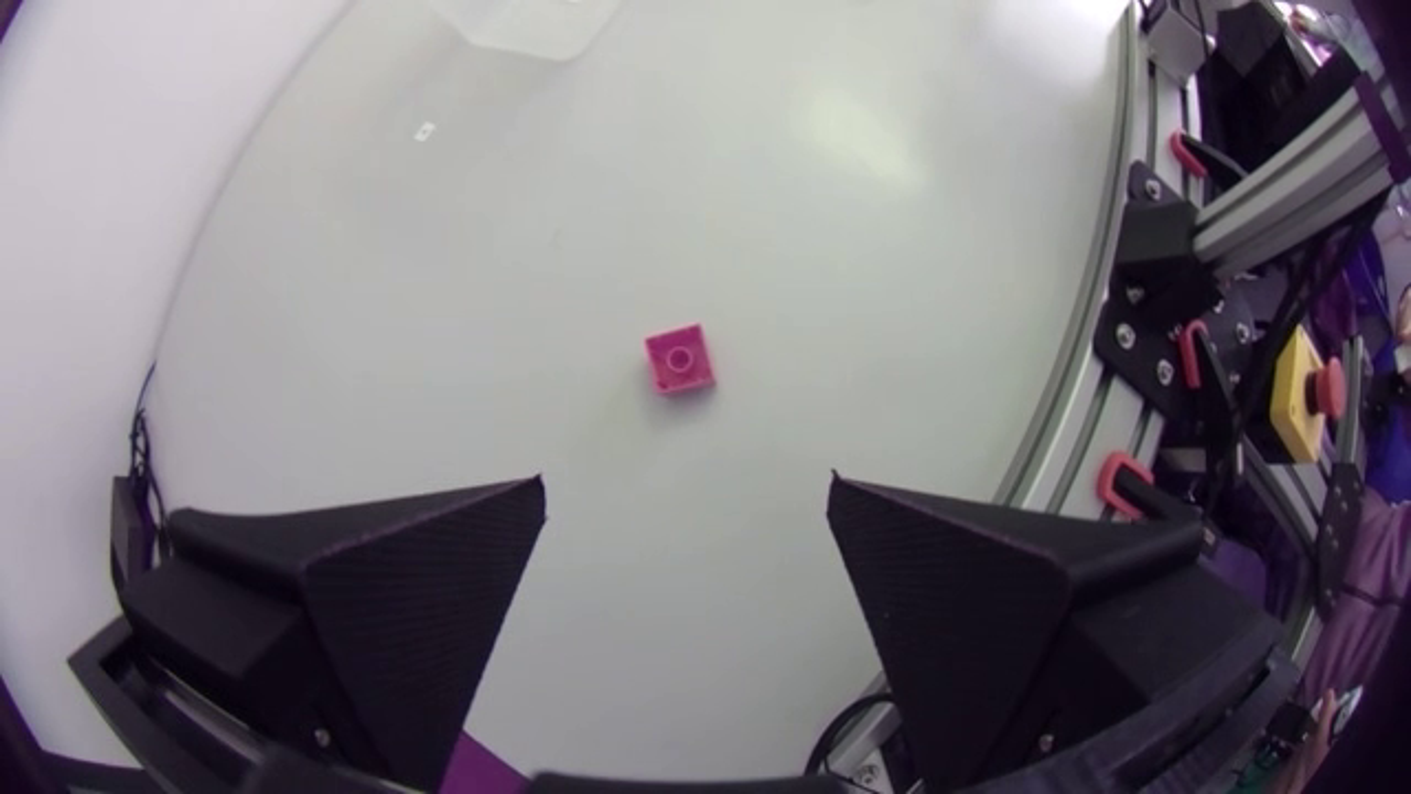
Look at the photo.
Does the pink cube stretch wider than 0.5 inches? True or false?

true

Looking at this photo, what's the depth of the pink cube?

It's about 11 inches away.

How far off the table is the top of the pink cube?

Its top is 1 inch up.

